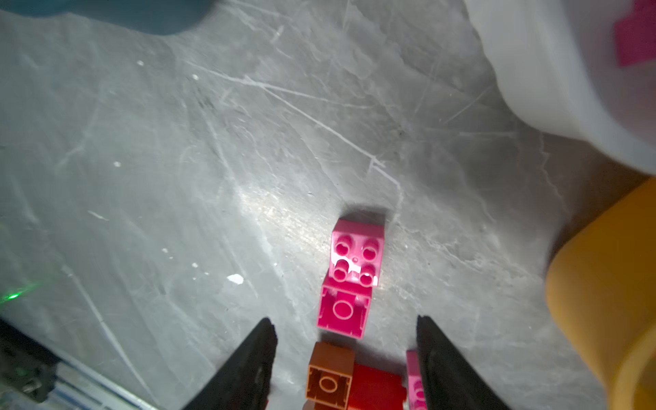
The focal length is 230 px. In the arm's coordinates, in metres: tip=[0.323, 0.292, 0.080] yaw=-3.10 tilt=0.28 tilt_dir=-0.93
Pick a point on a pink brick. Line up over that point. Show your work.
Pink brick: at (344, 303)
Going straight down, the gripper lands at: (357, 269)
Error right in the picture ≈ -0.008 m
Error up in the picture ≈ -0.027 m
Picture right, in the arm's axes = (cos(yaw), sin(yaw)) = (cos(-3.10), sin(-3.10)) = (-0.999, -0.042)
Picture up, in the arm's axes = (-sin(yaw), cos(yaw)) = (0.042, -0.999)
Move = error right * picture right + error up * picture up = -0.008 * (-0.999, -0.042) + (-0.027) * (0.042, -0.999) = (0.007, 0.027) m
Goal = tip + move = (0.323, 0.292) + (0.007, 0.027) = (0.330, 0.319) m
Distance to move = sqrt(0.007^2 + 0.027^2) = 0.028 m
Lined up before moving (within 0.02 m)? 0.028 >= 0.02, so no
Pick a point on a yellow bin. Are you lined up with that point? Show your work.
Yellow bin: at (602, 269)
Going straight down, the gripper lands at: (357, 269)
Error right in the picture ≈ 0.112 m
Error up in the picture ≈ 0.019 m
Picture right, in the arm's axes = (cos(yaw), sin(yaw)) = (cos(-3.10), sin(-3.10)) = (-0.999, -0.042)
Picture up, in the arm's axes = (-sin(yaw), cos(yaw)) = (0.042, -0.999)
Move = error right * picture right + error up * picture up = 0.112 * (-0.999, -0.042) + 0.019 * (0.042, -0.999) = (-0.111, -0.024) m
Goal = tip + move = (0.323, 0.292) + (-0.111, -0.024) = (0.212, 0.268) m
Distance to move = sqrt((-0.111)^2 + (-0.024)^2) = 0.114 m
Lined up (within 0.02 m)? 0.114 >= 0.02, so no
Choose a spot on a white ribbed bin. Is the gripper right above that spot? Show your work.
White ribbed bin: at (568, 90)
Going straight down, the gripper lands at: (357, 269)
Error right in the picture ≈ 0.063 m
Error up in the picture ≈ 0.085 m
Picture right, in the arm's axes = (cos(yaw), sin(yaw)) = (cos(-3.10), sin(-3.10)) = (-0.999, -0.042)
Picture up, in the arm's axes = (-sin(yaw), cos(yaw)) = (0.042, -0.999)
Move = error right * picture right + error up * picture up = 0.063 * (-0.999, -0.042) + 0.085 * (0.042, -0.999) = (-0.059, -0.088) m
Goal = tip + move = (0.323, 0.292) + (-0.059, -0.088) = (0.264, 0.204) m
Distance to move = sqrt((-0.059)^2 + (-0.088)^2) = 0.106 m
Lined up (within 0.02 m)? 0.106 >= 0.02, so no
